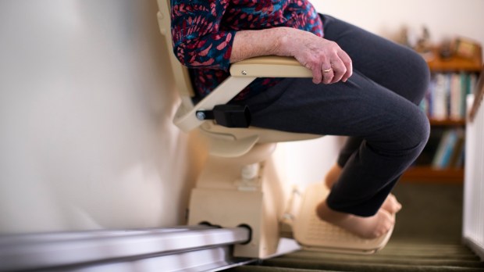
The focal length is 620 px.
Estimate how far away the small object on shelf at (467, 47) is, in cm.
360.0
